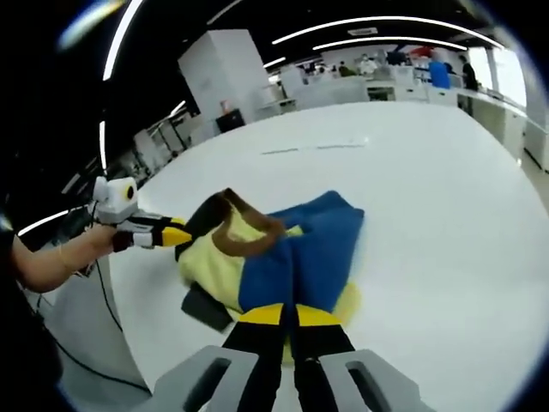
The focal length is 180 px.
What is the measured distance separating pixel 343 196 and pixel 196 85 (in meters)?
3.64

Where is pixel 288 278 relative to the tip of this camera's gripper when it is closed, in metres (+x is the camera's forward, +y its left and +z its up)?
(0.002, 0.008, 0.013)

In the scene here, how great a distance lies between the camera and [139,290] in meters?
0.26

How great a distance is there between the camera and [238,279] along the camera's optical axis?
15.2cm

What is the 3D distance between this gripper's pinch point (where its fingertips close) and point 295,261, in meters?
0.03

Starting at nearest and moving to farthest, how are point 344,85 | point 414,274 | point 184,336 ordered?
point 414,274 < point 184,336 < point 344,85

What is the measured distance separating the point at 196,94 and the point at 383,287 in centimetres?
384.1

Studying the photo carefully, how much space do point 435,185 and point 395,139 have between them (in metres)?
0.18

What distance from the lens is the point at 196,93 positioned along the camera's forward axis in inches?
99.38

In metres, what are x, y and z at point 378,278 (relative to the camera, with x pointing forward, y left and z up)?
(0.146, -0.087, -0.054)

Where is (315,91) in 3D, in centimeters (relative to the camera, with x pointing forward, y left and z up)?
(86.8, -18.3, 75.8)

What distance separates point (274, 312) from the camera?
0.10m

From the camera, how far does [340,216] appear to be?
182 millimetres

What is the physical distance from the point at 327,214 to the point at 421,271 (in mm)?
115

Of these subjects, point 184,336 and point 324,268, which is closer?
point 324,268

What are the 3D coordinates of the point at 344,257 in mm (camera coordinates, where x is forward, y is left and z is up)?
(149, -52, -32)

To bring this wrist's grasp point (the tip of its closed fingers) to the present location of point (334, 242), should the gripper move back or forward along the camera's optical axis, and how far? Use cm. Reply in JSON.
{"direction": "forward", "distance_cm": 2.7}

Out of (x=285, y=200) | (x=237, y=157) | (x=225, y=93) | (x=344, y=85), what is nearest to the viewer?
(x=285, y=200)

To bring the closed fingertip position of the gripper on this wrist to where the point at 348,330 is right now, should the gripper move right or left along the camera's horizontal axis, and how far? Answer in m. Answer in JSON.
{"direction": "right", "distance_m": 0.041}

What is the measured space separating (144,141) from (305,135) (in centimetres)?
561.2

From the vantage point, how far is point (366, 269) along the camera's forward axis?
158mm

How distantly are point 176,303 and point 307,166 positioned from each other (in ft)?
1.11

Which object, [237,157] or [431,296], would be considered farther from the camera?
[237,157]

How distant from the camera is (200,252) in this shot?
0.666 ft

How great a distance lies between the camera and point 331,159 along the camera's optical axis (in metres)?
0.34

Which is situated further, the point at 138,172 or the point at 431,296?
the point at 138,172

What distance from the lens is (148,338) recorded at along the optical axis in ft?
0.57
